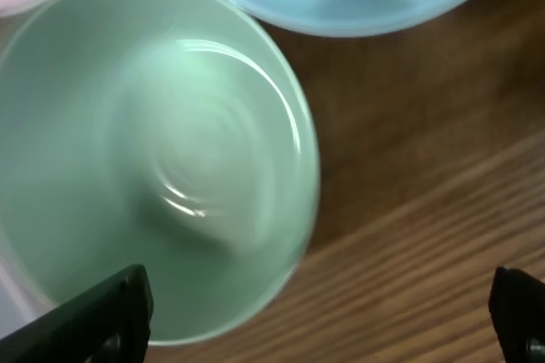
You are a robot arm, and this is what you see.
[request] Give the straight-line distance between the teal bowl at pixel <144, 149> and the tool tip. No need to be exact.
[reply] 12 centimeters
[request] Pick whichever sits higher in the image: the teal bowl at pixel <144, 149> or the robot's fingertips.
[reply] the teal bowl at pixel <144, 149>
